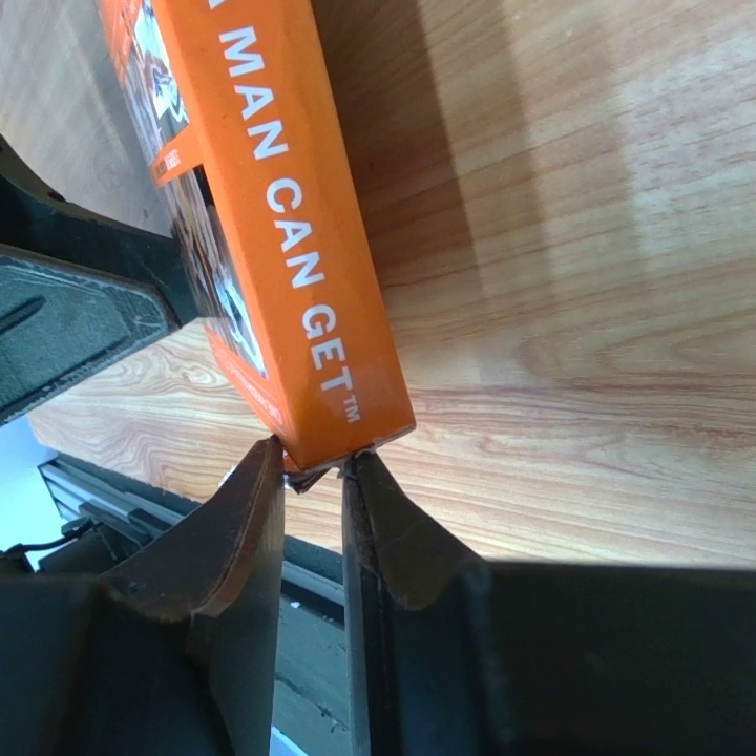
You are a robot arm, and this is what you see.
(1) How far is the orange box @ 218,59 beyond where the jaws currently end, along the gripper axis (meters)?
Solution: ~0.026 m
(2) How far laterally do the gripper fingers have to travel to be aligned with the orange box (meters)?
Solution: 0.014 m left
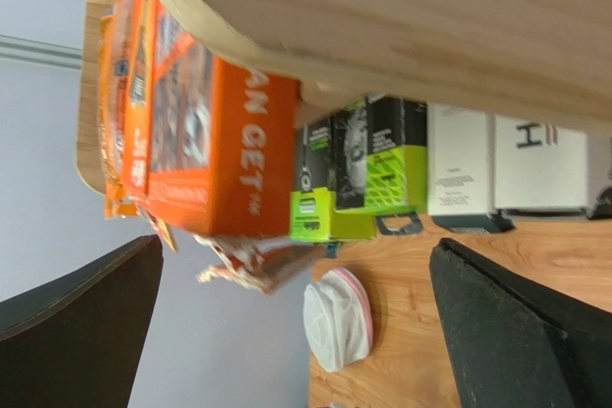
(3) How far is the Gillette box @ 378,127 beyond where the jaws currently end, along the gripper axis (meters)?
Solution: ~0.191 m
(4) How far laterally do the gripper fingers have to travel to be aligned with the Gillette box @ 378,127 (meters)?
Solution: 0.067 m right
